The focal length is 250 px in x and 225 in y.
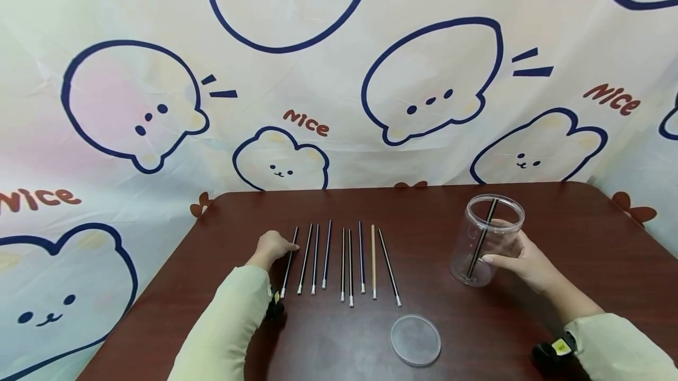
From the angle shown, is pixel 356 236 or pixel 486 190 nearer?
pixel 356 236

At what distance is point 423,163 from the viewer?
627 mm

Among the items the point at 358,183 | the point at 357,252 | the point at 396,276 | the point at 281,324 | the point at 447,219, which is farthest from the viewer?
the point at 358,183

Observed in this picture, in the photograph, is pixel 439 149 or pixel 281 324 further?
pixel 439 149

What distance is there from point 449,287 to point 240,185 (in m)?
0.59

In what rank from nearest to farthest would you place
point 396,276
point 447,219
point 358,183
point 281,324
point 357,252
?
point 281,324
point 396,276
point 357,252
point 447,219
point 358,183

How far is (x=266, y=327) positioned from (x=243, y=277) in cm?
12.9

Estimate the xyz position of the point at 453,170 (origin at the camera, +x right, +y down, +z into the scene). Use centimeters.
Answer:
(27.1, -5.7, 63.4)

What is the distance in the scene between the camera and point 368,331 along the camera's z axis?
405 millimetres

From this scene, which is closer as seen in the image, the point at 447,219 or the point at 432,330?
the point at 432,330

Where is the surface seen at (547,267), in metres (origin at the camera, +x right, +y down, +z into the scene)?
(0.278, 0.117, 0.349)

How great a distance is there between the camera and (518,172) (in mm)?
626

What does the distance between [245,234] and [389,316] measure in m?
0.38

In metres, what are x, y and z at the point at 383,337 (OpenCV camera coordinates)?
(0.060, 0.254, 0.396)

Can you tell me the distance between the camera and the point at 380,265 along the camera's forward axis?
49.5 centimetres

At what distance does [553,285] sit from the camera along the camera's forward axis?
0.34 meters

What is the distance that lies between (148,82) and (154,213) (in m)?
0.29

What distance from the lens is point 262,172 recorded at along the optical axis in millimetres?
682

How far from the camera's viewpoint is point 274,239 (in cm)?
48.2

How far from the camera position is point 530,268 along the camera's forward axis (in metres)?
0.35

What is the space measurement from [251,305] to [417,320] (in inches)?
10.06

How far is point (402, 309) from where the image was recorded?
431 millimetres

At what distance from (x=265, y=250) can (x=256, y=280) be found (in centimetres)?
7.5
